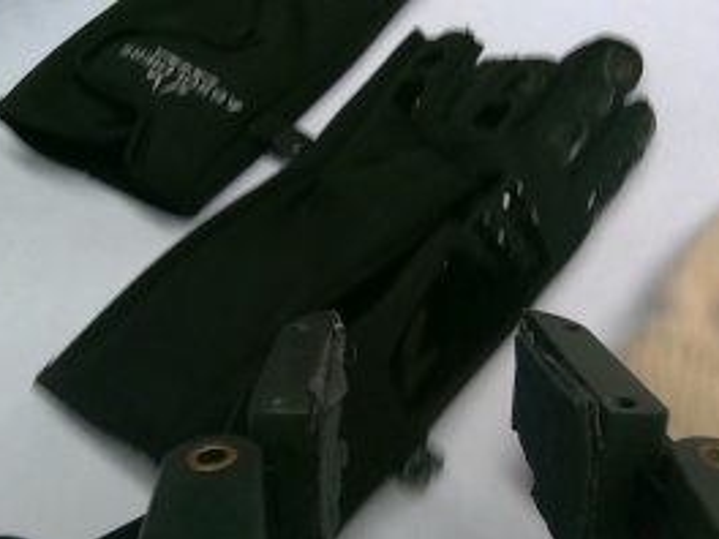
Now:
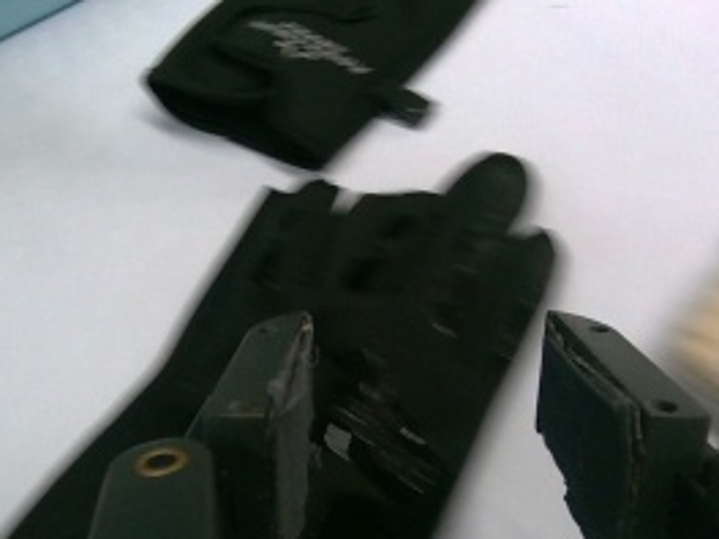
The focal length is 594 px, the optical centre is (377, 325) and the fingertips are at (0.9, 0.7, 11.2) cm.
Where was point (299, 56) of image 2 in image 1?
[170, 90]
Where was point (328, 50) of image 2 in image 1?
[202, 83]
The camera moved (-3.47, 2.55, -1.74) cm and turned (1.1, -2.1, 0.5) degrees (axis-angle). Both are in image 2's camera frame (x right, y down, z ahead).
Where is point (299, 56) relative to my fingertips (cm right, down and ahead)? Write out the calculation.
Match in image 1: (170, 90)
Lens distortion: small
Without the rotation = (170, 90) rotated by (-1.1, 2.1, -0.5) degrees = (194, 107)
Shift in x = 194 − 299 = -105 px
Pixels from centre = 194 − 377 = -183 px
Depth = (focal length × move right − pixels from centre × move ahead) ÷ shift = (594 × (-3.47) − (-183) × (-1.74)) ÷ (-105) = (-2061.18 − 318.42) ÷ (-105) = -2379.6 ÷ (-105) = 22.7 cm
Right of the camera = (x − centre x) × depth ÷ focal length = (299 − 377) × 22.7 ÷ 594 = -3.0 cm
Down from the camera = (y − centre y) × depth ÷ focal length = (56 − 325) × 22.7 ÷ 594 = -10.3 cm
Offset = (right, down, depth) − fingertips = (-3.0, -10.3, 22.7) − (0.9, 0.7, 11.2) = (-3.9, -11.0, 11.5) cm
Between the fingers? no
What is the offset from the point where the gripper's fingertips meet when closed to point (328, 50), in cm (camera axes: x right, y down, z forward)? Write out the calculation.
Match in image 1: (202, 83)
Lens distortion: small
Without the rotation = (202, 83) rotated by (-1.1, 2.1, -0.5) degrees = (225, 100)
Shift in x = 225 − 328 = -103 px
Pixels from centre = 225 − 377 = -152 px
Depth = (focal length × move right − pixels from centre × move ahead) ÷ shift = (594 × (-3.47) − (-152) × (-1.74)) ÷ (-103) = (-2061.18 − 264.48) ÷ (-103) = -2325.66 ÷ (-103) = 22.6 cm
Right of the camera = (x − centre x) × depth ÷ focal length = (328 − 377) × 22.6 ÷ 594 = -1.9 cm
Down from the camera = (y − centre y) × depth ÷ focal length = (50 − 325) × 22.6 ÷ 594 = -10.5 cm
Offset = (right, down, depth) − fingertips = (-1.9, -10.5, 22.6) − (0.9, 0.7, 11.2) = (-2.8, -11.2, 11.4) cm
Between the fingers? no
